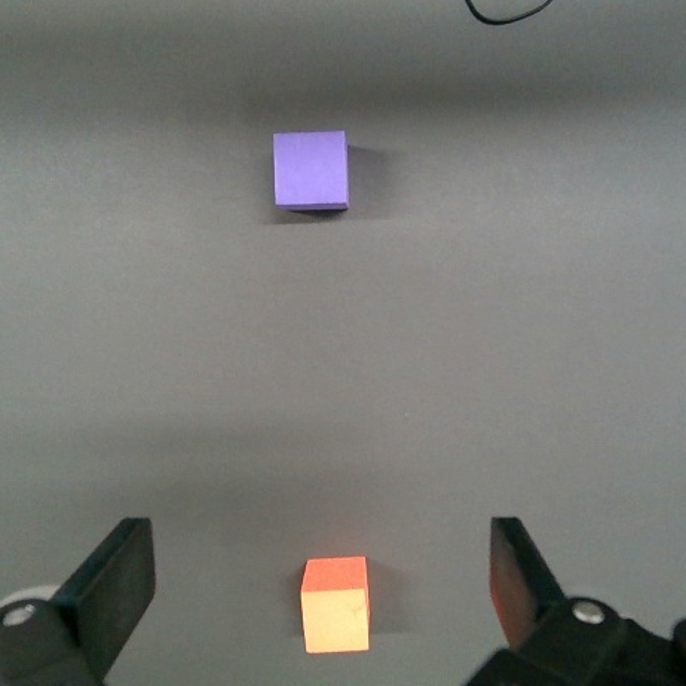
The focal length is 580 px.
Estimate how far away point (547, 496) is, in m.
0.577
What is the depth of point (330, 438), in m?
0.578
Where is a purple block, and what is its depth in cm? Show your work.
Position in the image: (309, 158)
Edge pixels: (309, 132), (312, 209)
Size in pixels = √((312 - 309)² + (209 - 132)²) = 77 px
Physical size ≈ 6.4 cm
Distance = focal length · physical size / size in pixels = 580 · 6.4 / 77 = 48.2 cm
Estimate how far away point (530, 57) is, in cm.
52.9
